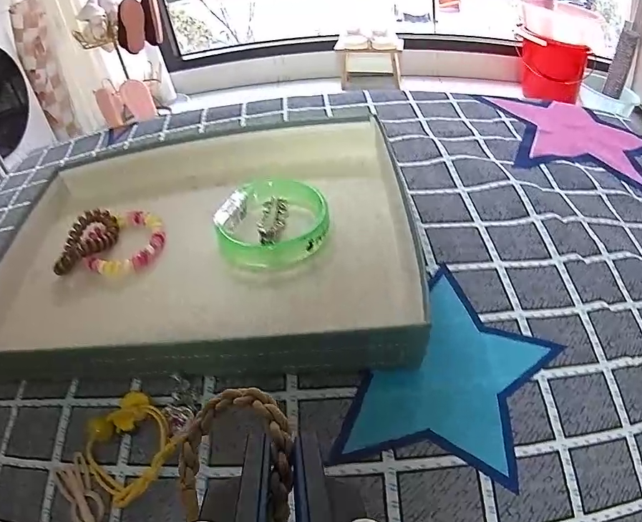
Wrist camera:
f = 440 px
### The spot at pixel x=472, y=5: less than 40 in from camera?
no

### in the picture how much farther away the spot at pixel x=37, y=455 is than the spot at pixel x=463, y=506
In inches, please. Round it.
1 in

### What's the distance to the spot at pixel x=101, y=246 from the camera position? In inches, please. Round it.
12 in

